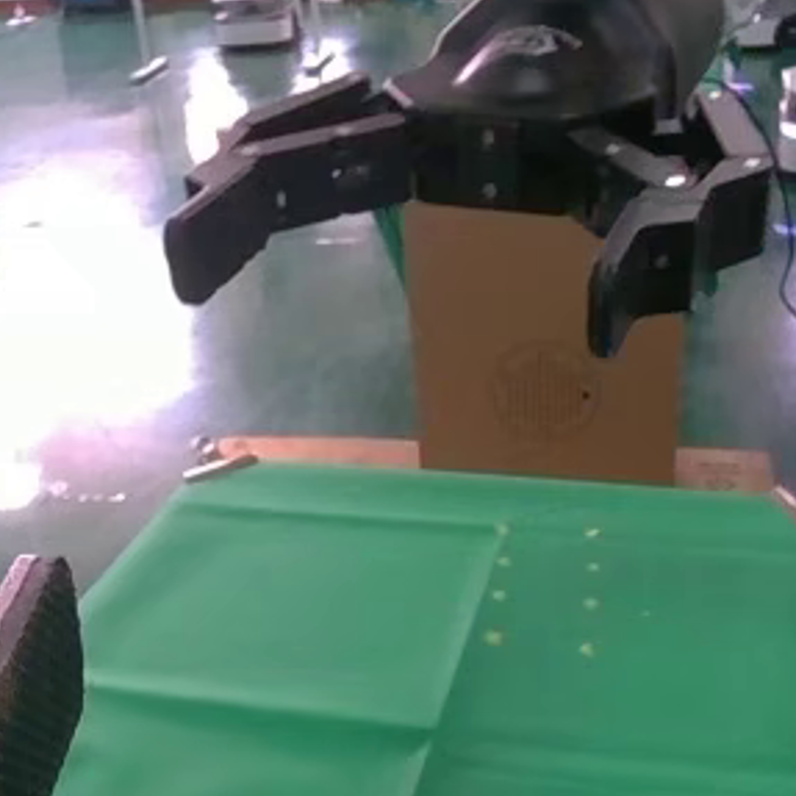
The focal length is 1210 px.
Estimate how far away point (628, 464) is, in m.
1.679
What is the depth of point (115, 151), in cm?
413.0
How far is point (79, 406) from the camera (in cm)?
259.6
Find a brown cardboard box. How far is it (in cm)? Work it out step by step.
Pixel: (533, 409)
Edges: (414, 335), (682, 354)
Size in the image = sqrt((682 - 414)^2 + (354 - 335)^2) = 269 px
True size ≈ 35.5 cm
Depth = focal length * true size / size in the image = 1210 * 35.5 / 269 = 159.7 cm
